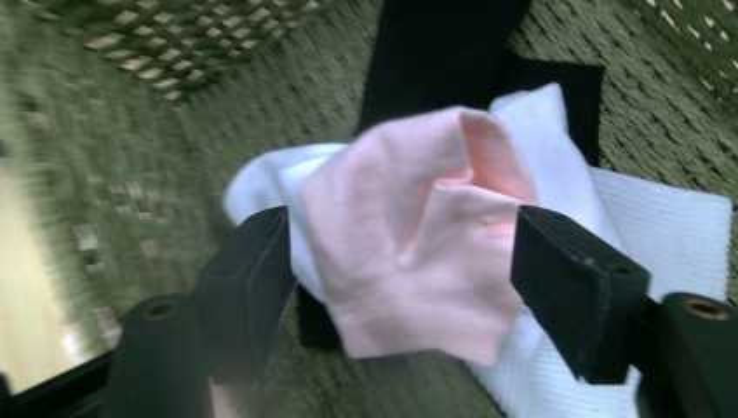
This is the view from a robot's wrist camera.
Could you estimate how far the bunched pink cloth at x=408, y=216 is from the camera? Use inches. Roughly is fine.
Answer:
about 6 in
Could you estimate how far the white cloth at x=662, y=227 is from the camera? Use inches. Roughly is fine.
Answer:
about 7 in
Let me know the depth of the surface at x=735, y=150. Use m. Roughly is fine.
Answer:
about 0.18 m
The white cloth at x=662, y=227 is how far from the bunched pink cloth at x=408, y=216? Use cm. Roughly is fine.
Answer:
about 12 cm
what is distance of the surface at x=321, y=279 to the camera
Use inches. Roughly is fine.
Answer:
about 6 in
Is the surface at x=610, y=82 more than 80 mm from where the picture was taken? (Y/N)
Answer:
Y
